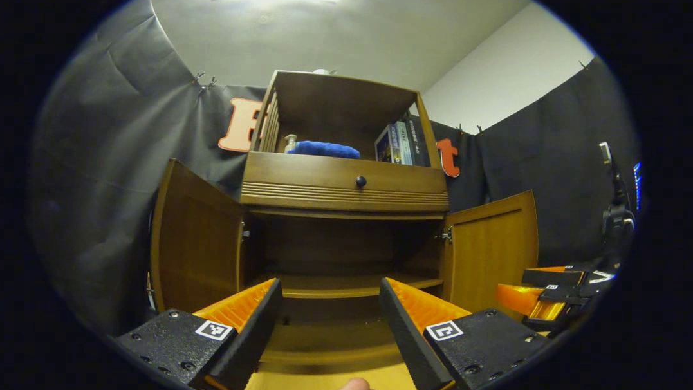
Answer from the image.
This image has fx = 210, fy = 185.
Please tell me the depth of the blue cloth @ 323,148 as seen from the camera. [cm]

51

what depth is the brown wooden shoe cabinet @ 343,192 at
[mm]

460

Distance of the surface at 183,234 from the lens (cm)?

18

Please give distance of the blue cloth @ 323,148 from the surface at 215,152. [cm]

54

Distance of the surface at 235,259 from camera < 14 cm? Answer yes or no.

No

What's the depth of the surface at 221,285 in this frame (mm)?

271

